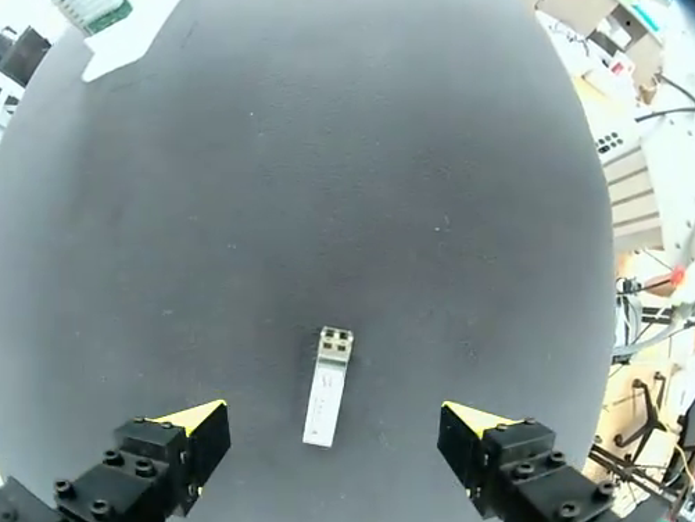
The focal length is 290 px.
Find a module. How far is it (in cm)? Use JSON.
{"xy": [328, 386], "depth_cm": 12.3}
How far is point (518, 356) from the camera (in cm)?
13.1
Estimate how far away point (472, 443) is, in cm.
8.0
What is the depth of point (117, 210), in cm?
13.4
